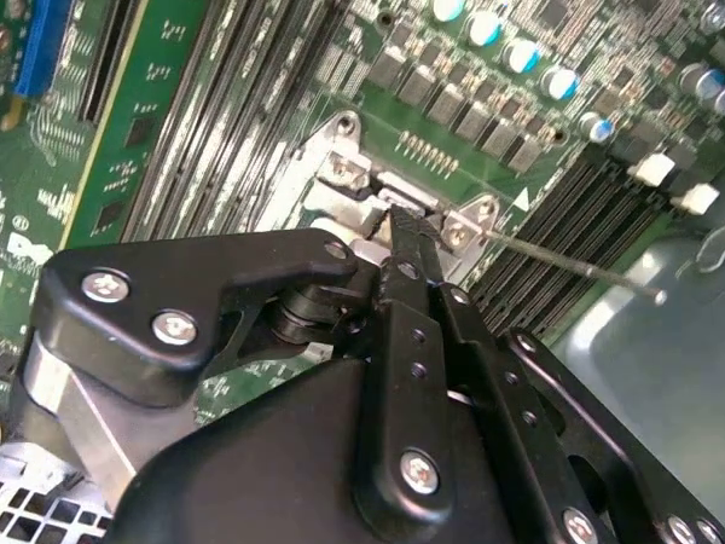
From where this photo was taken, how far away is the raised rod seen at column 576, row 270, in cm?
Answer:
17.8 cm
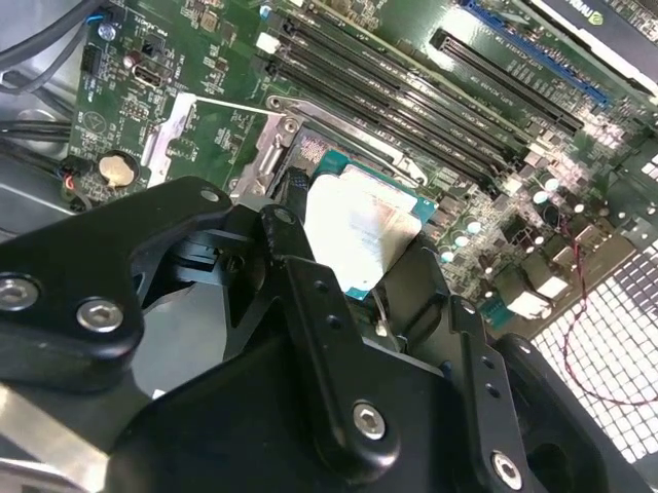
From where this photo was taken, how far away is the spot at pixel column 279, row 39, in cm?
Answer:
19.0 cm
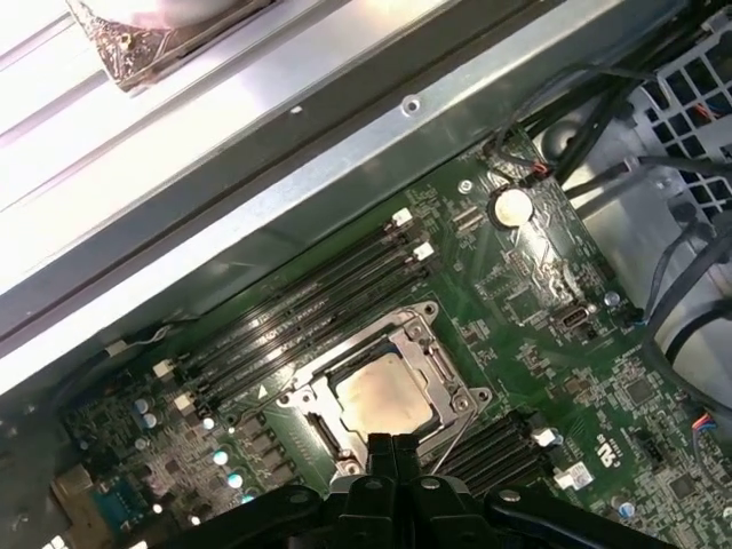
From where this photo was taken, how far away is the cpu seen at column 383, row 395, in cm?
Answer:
24.1 cm
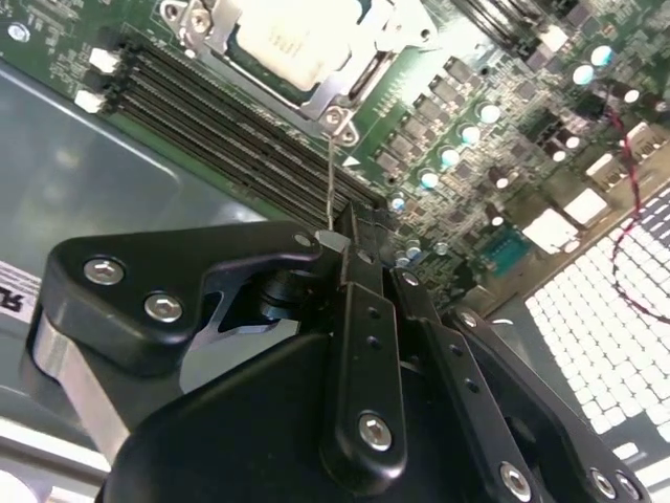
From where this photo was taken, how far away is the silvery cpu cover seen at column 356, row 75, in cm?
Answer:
18.3 cm
